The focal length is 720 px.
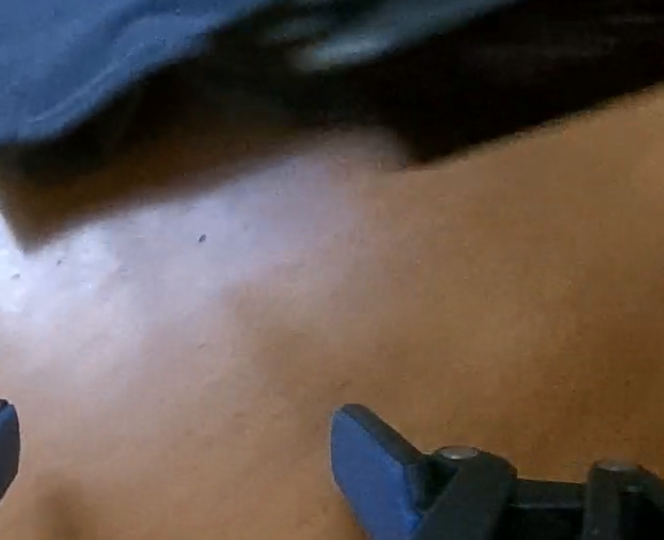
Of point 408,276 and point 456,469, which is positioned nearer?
point 456,469

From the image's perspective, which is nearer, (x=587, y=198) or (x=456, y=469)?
(x=456, y=469)

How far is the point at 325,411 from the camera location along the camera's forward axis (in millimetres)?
176

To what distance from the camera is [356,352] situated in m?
0.183

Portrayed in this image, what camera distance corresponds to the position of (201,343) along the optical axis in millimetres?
181

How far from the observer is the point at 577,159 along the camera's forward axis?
0.215m

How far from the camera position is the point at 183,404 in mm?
173

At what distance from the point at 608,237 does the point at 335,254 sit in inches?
3.27

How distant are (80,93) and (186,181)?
0.040 m

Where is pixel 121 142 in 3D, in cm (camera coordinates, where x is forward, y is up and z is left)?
(20.5, 3.8, 6.2)

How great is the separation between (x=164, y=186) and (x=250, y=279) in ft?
0.126

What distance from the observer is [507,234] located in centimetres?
20.2

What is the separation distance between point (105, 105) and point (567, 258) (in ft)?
0.452

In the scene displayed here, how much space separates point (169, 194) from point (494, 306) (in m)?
0.095

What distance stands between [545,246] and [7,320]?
151 millimetres

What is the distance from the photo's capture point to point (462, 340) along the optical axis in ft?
0.611

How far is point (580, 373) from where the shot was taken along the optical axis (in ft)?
0.606

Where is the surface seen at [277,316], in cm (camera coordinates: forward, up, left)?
(18.6, -1.2, 1.4)

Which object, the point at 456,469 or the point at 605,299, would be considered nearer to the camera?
the point at 456,469

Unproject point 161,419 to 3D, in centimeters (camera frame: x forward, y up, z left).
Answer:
(17.1, -3.7, 4.1)

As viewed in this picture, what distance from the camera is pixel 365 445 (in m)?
0.123
